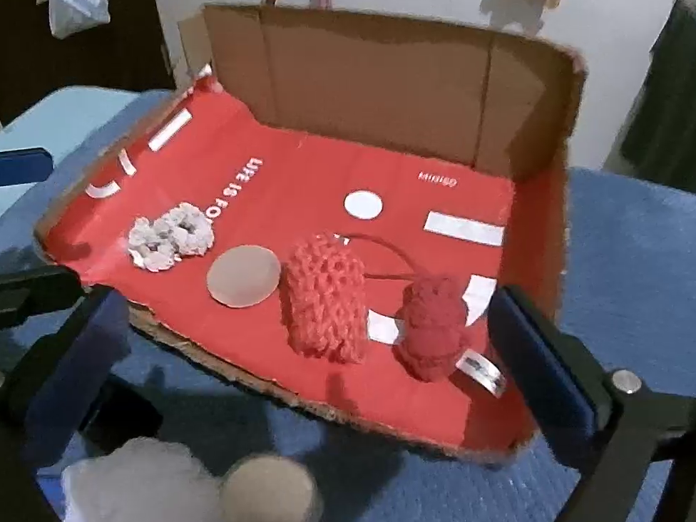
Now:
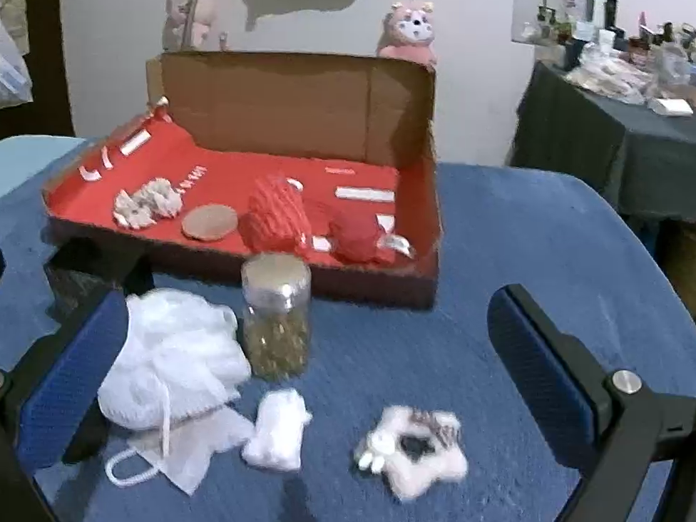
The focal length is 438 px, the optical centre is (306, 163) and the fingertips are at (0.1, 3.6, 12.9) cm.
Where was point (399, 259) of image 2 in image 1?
[480, 398]
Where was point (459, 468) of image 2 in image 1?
out of view
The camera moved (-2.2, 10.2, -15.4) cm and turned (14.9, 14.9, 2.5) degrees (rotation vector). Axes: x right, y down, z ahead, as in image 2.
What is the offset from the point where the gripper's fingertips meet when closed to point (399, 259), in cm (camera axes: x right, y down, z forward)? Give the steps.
Match in image 1: (480, 398)
Lens distortion: too large to triangulate
Depth by eye: about 35.9 cm
Right of the camera: about 7.9 cm
Down from the camera: about 8.1 cm
From the fingertips = (right, down, depth) - fingertips = (7.9, 8.1, 35.9) - (0.1, 3.6, 12.9) = (7.8, 4.5, 23.0) cm
Between the fingers? no
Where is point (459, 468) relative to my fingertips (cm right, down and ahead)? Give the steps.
Match in image 1: out of view, so can't triangulate
Depth by eye: about 18.0 cm
Right of the camera: about 8.1 cm
Down from the camera: about 16.2 cm
From the fingertips = (right, down, depth) - fingertips = (8.1, 16.2, 18.0) - (0.1, 3.6, 12.9) = (8.0, 12.6, 5.1) cm
Between the fingers? no
